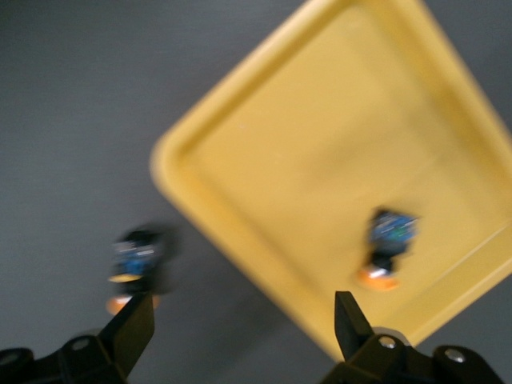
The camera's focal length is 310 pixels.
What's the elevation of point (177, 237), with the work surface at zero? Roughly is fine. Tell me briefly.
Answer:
It's 0 cm up.
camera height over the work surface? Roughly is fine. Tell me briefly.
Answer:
The camera is at 30 cm.
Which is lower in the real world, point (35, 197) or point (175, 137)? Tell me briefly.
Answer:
Point (35, 197) is lower.
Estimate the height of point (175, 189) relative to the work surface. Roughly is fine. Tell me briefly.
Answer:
It's 3 cm up.
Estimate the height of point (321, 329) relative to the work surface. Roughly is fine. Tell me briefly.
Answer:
Its height is 3 cm.
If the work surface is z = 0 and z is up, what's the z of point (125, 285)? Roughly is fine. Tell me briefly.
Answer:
It's 3 cm up.
